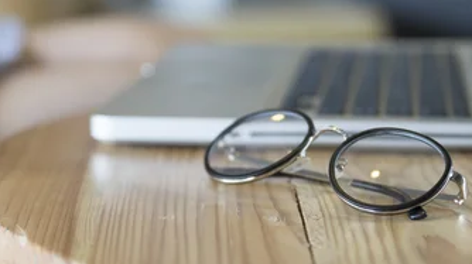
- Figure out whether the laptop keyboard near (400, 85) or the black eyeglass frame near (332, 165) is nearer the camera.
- The black eyeglass frame is closest.
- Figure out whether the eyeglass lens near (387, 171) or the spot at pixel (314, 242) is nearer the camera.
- The spot at pixel (314, 242) is closest.
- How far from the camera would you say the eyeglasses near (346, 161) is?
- It's 64.9 cm away.
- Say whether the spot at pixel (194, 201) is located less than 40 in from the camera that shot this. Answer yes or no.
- Yes.
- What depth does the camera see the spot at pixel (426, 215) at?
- The spot at pixel (426, 215) sits about 57.2 cm away.
